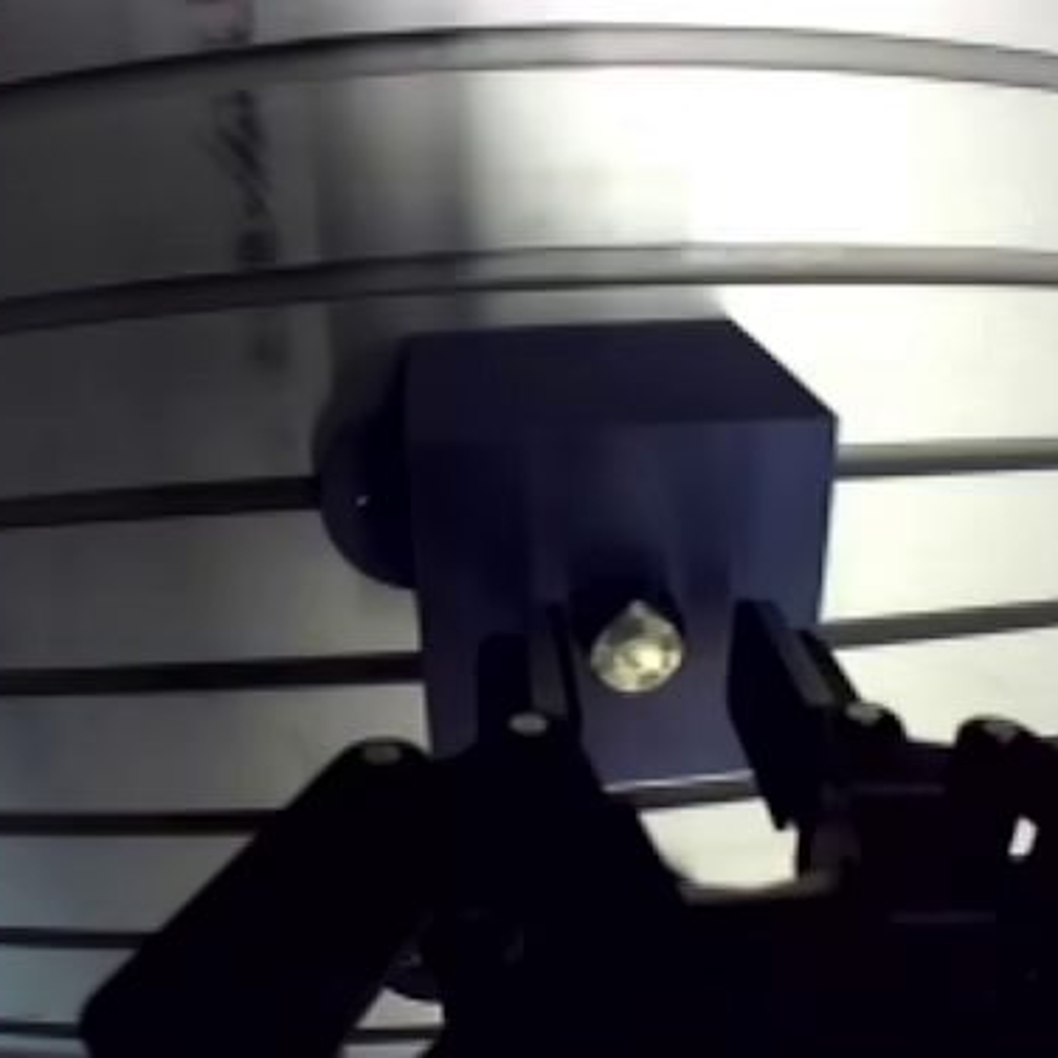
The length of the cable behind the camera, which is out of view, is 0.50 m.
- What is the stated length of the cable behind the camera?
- The stated length of the cable is 0.50 m.
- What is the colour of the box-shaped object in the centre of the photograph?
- The box-shaped object is dark blue.
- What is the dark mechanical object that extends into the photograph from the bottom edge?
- It is a robotic gripper with two jaws.
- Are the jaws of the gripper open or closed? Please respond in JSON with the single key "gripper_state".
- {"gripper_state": "open"}
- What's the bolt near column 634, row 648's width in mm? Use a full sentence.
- The width of the bolt near column 634, row 648 is 16 mm.
